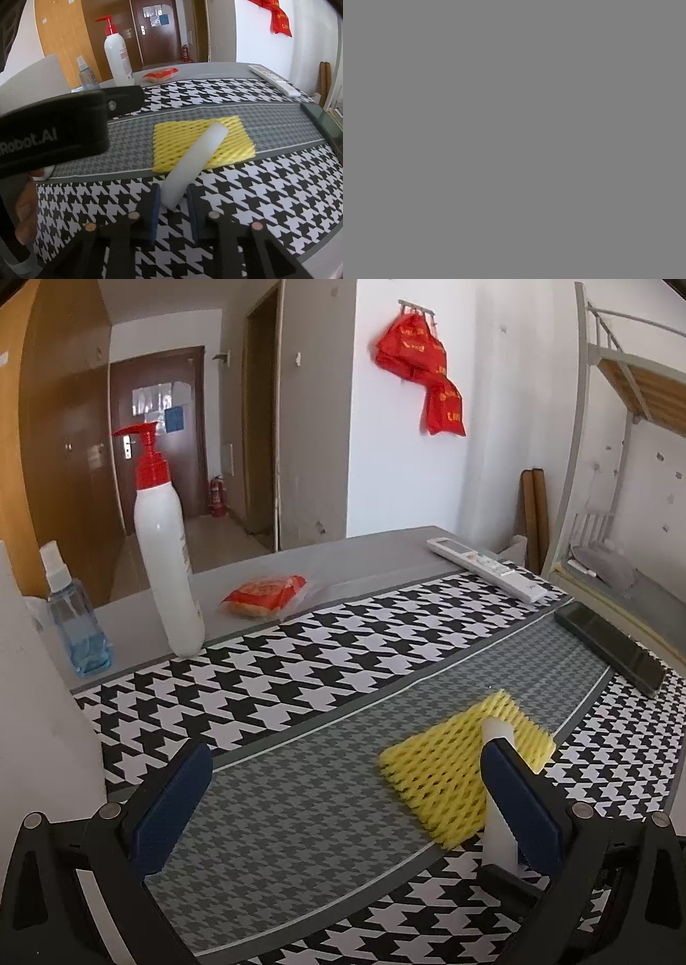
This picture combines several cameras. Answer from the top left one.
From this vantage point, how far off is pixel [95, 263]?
4.2 centimetres
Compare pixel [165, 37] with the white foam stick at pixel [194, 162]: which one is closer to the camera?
The white foam stick at pixel [194, 162]
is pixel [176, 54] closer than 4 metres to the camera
Yes
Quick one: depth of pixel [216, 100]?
23.9 centimetres
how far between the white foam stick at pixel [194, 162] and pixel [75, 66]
155.3 centimetres
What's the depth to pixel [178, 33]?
285.3 centimetres
